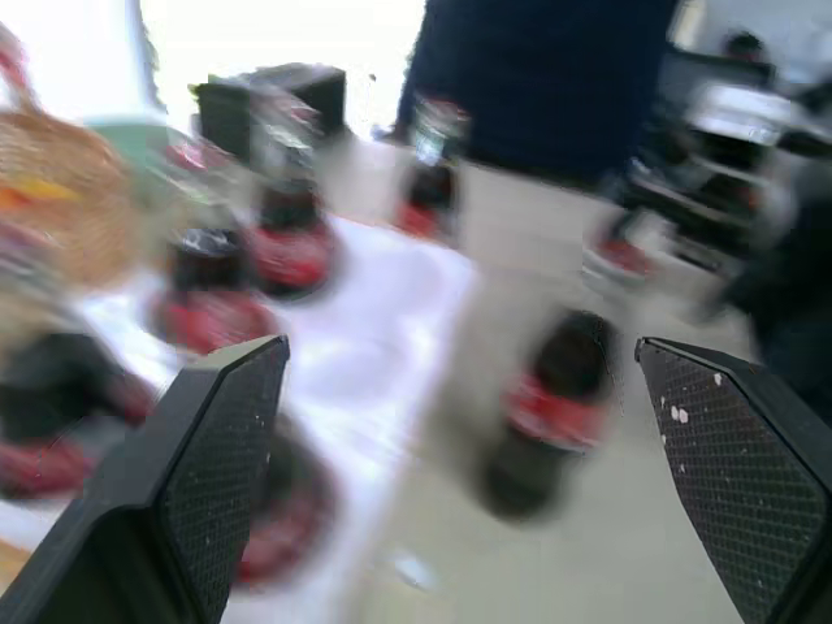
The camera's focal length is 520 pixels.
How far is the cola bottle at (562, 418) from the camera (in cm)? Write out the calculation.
Real span ≈ 4.9 cm
Endpoints: (506, 401), (599, 430)
Apparent span = √((599 - 506)² + (430 - 401)²) = 97 px
Depth = focal length · real span / apparent span = 520 · 4.9 / 97 = 26.3 cm
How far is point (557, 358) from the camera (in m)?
0.249
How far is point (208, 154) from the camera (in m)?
0.219
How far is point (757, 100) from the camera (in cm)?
27.7
